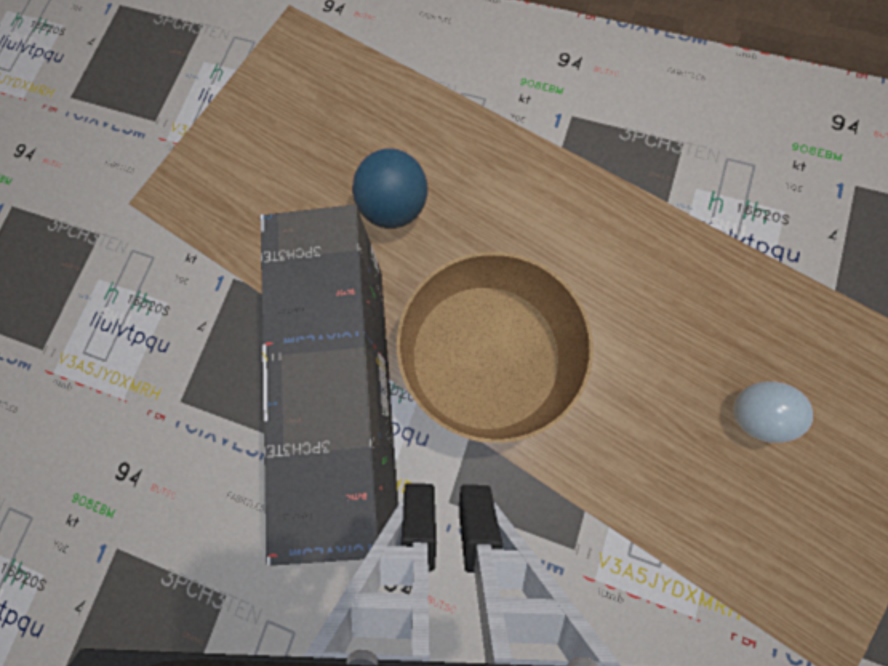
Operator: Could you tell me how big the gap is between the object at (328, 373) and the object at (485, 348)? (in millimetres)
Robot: approximately 11mm
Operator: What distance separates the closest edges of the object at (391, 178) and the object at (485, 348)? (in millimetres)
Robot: approximately 52mm
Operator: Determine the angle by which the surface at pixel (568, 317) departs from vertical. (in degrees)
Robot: approximately 5 degrees
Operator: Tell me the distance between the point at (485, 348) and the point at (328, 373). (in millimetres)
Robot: approximately 141mm
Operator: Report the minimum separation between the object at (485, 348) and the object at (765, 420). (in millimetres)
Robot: approximately 108mm
